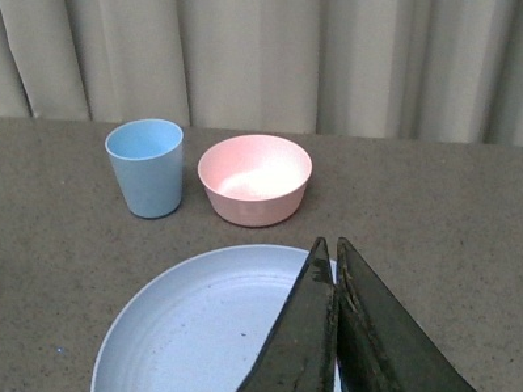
[request] the cup at pixel x=156, y=190 how wide
(Unit: cm) No need to be exact.
[reply] 7 centimeters
[request] How far off is the cup at pixel x=156, y=190 from whoever took this picture? (Unit: cm) No need to be exact.
[reply] 53 centimeters
[request] Sanity check: how long is the cup at pixel x=156, y=190 really? (Unit: cm) No need to be exact.
[reply] 10 centimeters
